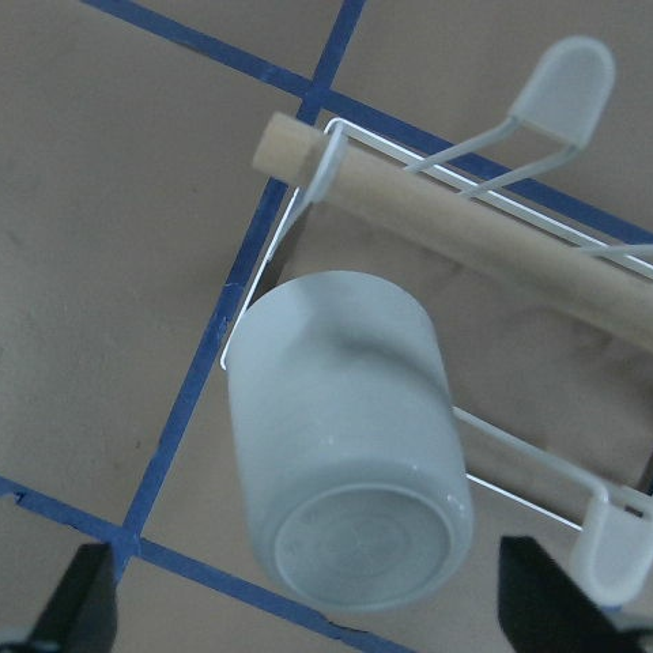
From the hand's current position, the cup is to the right.
From the lens, the cup is about fifteen centimetres away.
